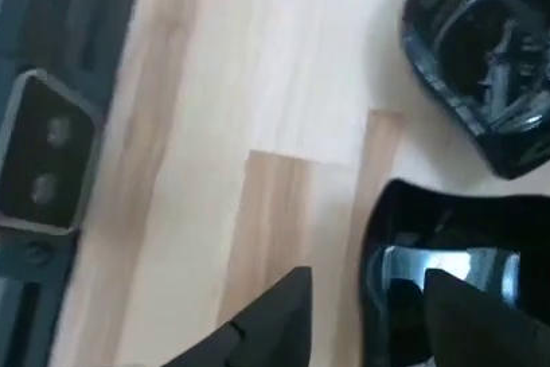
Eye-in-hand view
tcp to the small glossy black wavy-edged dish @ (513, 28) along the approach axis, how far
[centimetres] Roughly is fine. Around 8 cm
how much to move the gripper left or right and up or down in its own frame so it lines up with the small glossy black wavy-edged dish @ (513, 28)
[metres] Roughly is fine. Right by 0.06 m and up by 0.06 m
